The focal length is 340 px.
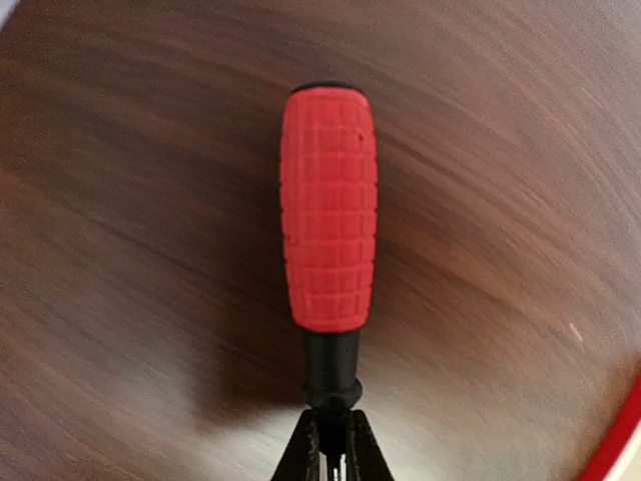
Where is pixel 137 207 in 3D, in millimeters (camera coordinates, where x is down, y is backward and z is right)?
(-12, -87, -56)

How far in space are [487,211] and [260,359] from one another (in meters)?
0.09

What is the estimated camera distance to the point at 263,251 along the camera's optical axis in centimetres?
9.5

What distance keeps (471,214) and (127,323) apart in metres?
0.12

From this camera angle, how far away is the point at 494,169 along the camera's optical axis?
0.346 feet

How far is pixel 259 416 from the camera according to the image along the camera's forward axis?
0.327 ft

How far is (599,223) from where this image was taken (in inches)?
4.68

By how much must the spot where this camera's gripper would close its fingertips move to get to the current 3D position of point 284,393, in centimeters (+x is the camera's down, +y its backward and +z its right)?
(-0.8, -0.7, -1.5)

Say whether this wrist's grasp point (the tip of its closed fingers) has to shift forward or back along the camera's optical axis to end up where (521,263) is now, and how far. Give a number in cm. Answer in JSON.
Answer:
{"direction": "forward", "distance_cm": 1.8}

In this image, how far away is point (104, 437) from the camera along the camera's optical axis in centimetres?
9.1

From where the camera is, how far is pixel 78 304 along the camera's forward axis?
3.38 inches

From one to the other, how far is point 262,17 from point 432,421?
15.2cm

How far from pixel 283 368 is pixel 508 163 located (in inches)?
4.07

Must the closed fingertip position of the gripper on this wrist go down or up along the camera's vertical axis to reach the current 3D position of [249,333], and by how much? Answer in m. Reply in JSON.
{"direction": "up", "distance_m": 0.028}

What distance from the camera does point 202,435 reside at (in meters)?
0.10

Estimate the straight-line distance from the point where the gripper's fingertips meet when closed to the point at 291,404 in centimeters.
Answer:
1.6

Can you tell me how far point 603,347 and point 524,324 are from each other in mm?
69

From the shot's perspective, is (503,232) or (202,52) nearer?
(202,52)

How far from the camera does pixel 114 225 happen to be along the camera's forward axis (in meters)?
0.09

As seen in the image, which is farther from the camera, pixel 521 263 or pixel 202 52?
pixel 521 263

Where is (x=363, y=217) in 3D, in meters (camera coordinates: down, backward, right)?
(-0.007, -0.072, 0.007)

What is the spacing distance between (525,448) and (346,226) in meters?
0.15

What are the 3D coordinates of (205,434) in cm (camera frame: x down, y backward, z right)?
(6.2, -9.7, -4.2)

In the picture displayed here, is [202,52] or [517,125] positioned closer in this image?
[202,52]

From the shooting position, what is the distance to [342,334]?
0.08 m
